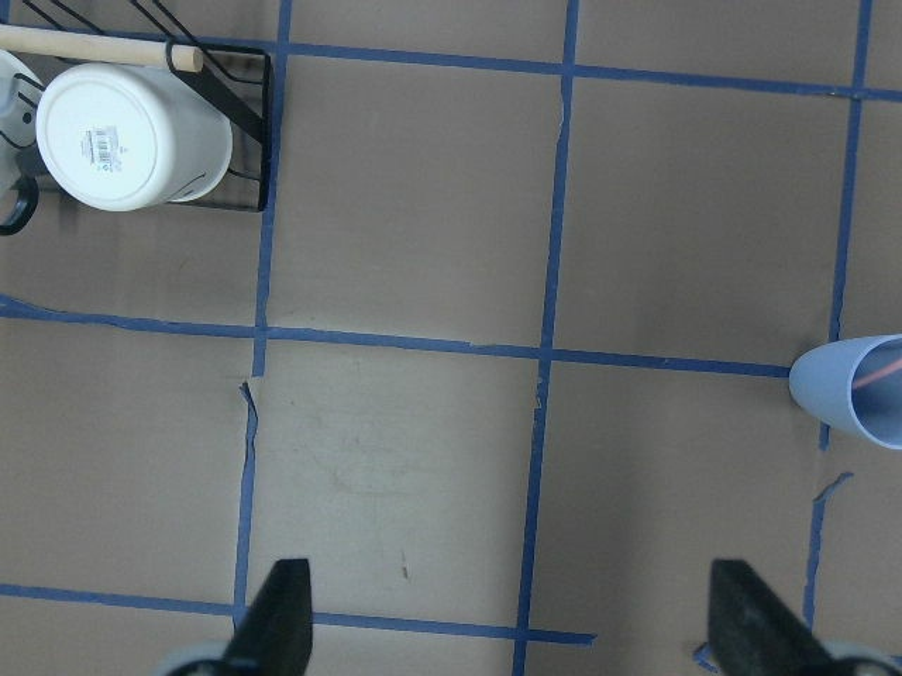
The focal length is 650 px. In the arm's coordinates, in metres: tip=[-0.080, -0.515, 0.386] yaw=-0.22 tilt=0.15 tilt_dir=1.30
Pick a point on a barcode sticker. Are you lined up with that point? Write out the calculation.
Barcode sticker: at (102, 140)
Spot straight below the gripper: (470, 423)
Gap right in the picture ≈ -0.223 m
Gap up in the picture ≈ 0.190 m
Picture right, in the arm's axes = (cos(yaw), sin(yaw)) = (cos(-0.22), sin(-0.22)) = (0.976, -0.218)
Picture up, in the arm's axes = (-sin(yaw), cos(yaw)) = (0.218, 0.976)
Move = gap right × picture right + gap up × picture up = -0.223 × (0.976, -0.218) + 0.190 × (0.218, 0.976) = (-0.176, 0.234) m
Target = tip + move = (-0.080, -0.515) + (-0.176, 0.234) = (-0.256, -0.281) m
Length of the move = √((-0.176)² + 0.234²) = 0.293 m
Lined up (within 0.02 m)? 0.293 ≥ 0.02, so no
